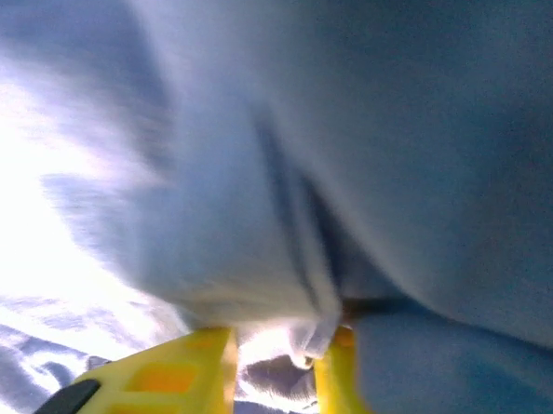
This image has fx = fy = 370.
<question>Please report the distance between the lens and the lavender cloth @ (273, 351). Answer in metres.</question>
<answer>roughly 0.092 meters</answer>
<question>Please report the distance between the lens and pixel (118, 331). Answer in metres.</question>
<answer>roughly 0.097 meters</answer>
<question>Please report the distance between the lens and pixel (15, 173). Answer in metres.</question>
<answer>roughly 0.075 meters</answer>
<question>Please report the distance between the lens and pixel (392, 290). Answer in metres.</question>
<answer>roughly 0.073 meters</answer>
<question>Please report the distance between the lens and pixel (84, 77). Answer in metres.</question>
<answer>roughly 0.062 meters</answer>
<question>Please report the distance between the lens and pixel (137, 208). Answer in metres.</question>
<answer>roughly 0.075 meters</answer>
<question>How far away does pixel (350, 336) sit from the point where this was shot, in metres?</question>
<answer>roughly 0.081 meters</answer>
